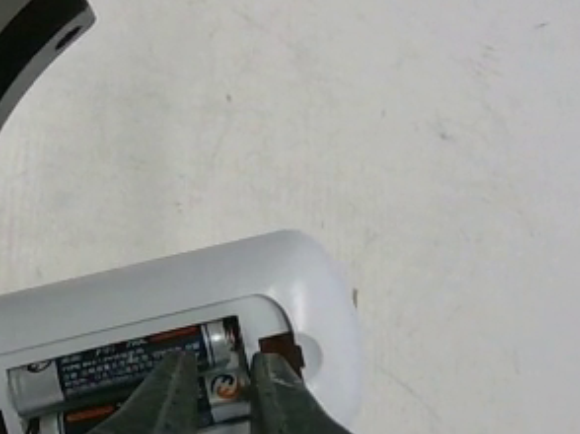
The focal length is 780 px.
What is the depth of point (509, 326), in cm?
46.5
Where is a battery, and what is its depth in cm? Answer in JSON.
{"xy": [117, 365], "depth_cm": 14.8}
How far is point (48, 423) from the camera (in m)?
0.147
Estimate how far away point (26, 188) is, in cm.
33.8
